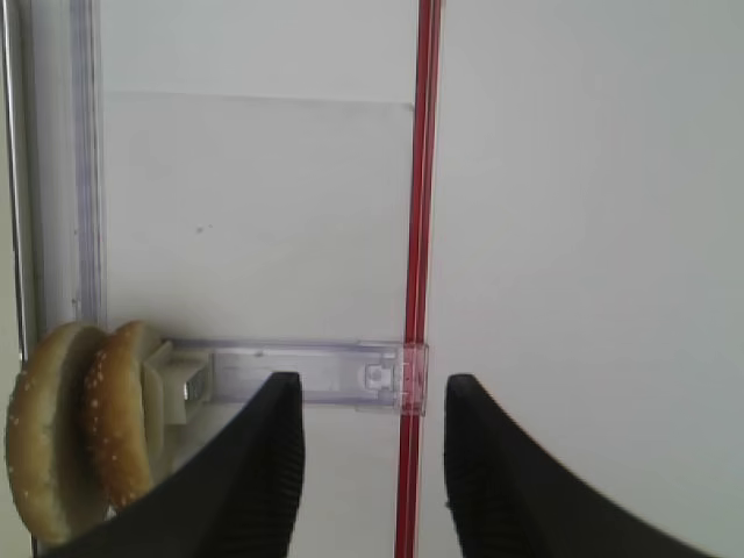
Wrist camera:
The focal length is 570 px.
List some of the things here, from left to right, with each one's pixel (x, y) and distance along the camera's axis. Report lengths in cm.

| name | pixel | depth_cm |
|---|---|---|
| bread bun | [56, 492] | 20.6 |
| bread bun | [114, 412] | 21.4 |
| clear plastic container | [231, 178] | 28.1 |

